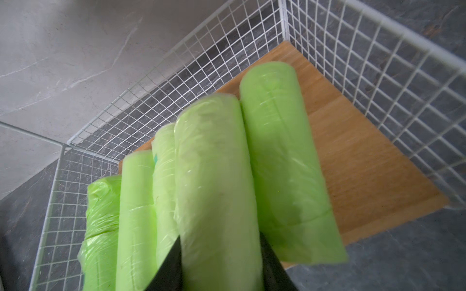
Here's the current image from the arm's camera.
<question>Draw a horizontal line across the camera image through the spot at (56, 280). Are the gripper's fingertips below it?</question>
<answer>no</answer>
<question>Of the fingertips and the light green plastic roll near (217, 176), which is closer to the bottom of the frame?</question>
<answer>the fingertips</answer>
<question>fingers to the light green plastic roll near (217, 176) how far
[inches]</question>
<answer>1.7 in</answer>
